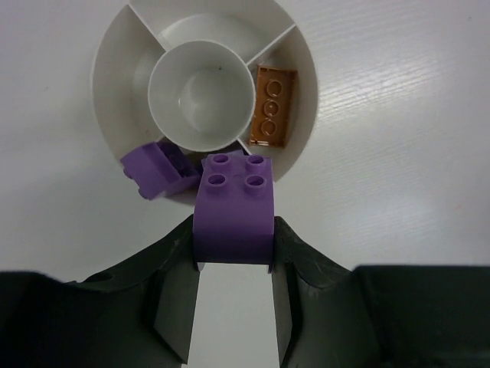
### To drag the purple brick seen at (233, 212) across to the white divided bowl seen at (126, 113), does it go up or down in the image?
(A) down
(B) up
B

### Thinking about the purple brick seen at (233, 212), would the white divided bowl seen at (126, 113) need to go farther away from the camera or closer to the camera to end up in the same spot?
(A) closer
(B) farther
A

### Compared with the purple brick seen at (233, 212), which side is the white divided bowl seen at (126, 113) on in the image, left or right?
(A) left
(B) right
A

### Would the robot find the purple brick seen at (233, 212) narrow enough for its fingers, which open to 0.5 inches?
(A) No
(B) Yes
A

